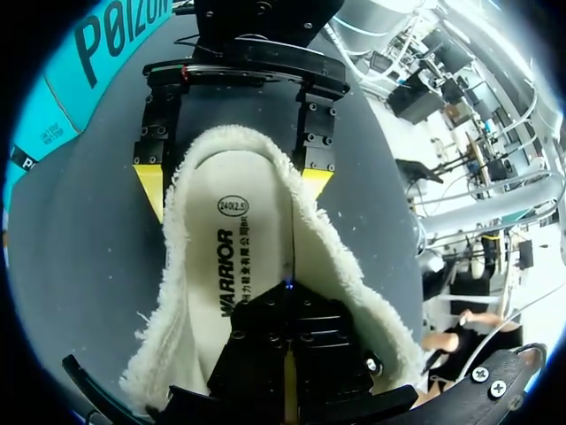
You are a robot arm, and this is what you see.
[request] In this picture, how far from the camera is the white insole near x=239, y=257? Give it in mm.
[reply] About 101 mm.
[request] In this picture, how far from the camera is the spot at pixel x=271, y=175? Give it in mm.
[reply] About 108 mm.
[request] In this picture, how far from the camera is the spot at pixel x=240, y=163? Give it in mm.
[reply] About 104 mm.
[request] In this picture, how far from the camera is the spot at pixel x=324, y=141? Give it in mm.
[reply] About 106 mm.
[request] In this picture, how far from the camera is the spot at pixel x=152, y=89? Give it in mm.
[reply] About 68 mm.
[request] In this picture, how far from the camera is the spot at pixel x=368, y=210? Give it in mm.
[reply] About 172 mm.
